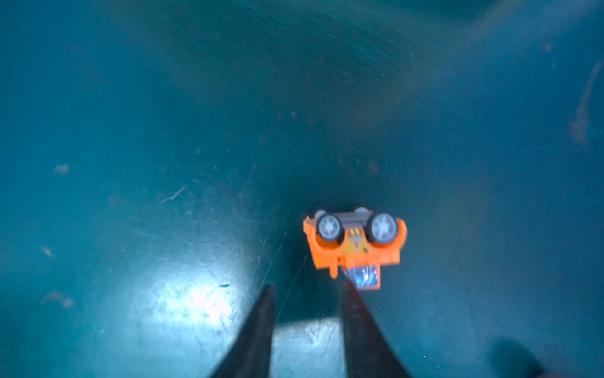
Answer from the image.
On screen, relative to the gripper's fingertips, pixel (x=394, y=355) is lower.
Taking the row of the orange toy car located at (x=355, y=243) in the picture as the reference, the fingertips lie below it.
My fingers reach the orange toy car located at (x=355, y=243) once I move 21mm to the right, 27mm up and 1mm forward.
